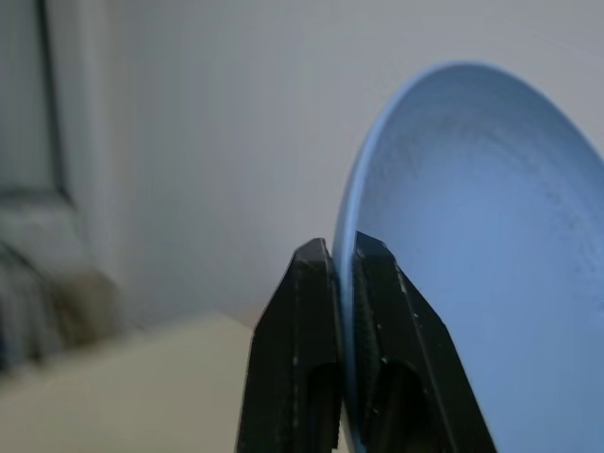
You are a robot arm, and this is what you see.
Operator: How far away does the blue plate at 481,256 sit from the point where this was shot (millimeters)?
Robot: 147 millimeters or so.
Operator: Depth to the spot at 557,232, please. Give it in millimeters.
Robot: Estimated at 173 millimeters.
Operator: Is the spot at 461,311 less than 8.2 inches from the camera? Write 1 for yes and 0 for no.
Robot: 1
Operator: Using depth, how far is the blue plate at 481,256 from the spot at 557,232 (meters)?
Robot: Just about 0.057 meters.
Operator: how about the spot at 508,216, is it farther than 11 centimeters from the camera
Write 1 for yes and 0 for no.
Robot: 1
